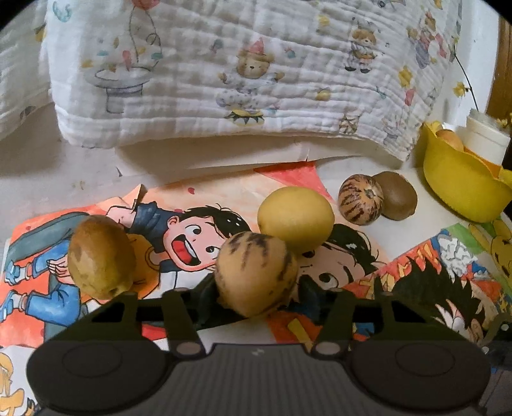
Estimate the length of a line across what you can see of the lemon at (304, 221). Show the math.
Actual size ≈ 5.9 cm
Opposite edges: (266, 197), (328, 237)
Size in the image = √((328 − 266)² + (237 − 197)²) = 74 px
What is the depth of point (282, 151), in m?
0.237
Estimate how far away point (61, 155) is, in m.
0.158
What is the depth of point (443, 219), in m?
0.264
